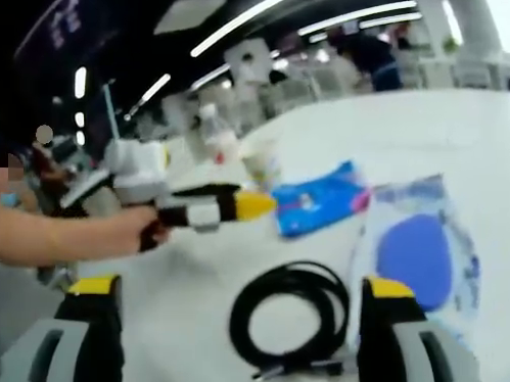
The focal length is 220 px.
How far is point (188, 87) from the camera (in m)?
4.506
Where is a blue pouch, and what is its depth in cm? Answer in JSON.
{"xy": [313, 204], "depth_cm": 27.1}
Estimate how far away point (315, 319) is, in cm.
14.7
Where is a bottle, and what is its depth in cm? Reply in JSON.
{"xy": [220, 138], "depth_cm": 39.8}
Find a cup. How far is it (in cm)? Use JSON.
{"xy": [259, 156], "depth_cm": 33.2}
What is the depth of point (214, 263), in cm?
26.6
